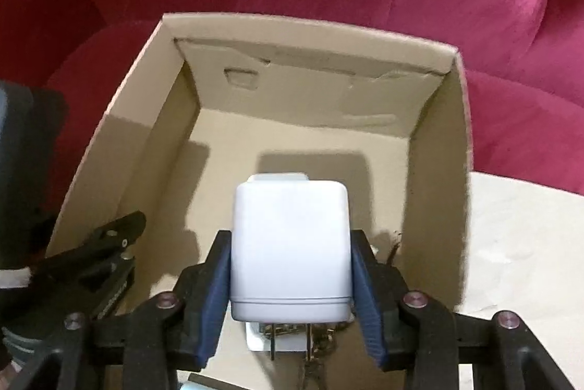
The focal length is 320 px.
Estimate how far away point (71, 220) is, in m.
0.15
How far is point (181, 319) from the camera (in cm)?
7.2
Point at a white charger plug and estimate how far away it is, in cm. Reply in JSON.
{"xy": [290, 242], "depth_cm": 10.2}
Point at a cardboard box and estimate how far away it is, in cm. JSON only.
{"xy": [223, 98], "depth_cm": 29.3}
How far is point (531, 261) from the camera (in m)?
0.22
